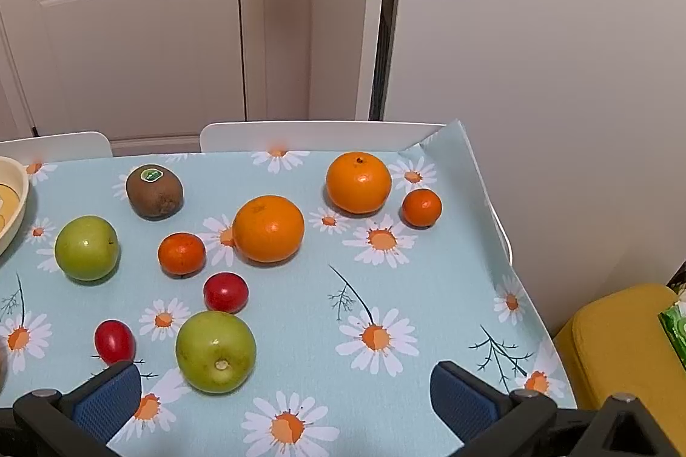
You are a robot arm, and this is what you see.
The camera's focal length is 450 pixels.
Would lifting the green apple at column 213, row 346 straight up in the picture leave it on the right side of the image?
No.
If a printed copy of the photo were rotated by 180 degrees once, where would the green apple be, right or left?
Right.
